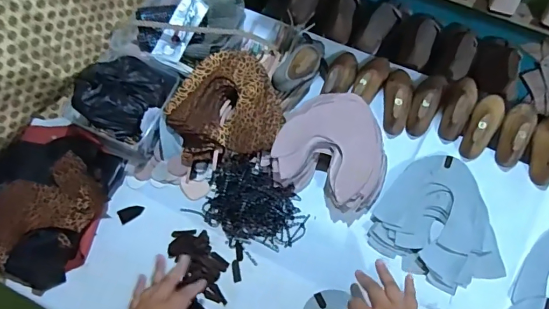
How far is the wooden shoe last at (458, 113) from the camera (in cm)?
76.4
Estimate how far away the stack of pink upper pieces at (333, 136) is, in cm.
72.1
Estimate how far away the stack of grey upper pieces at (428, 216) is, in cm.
68.9
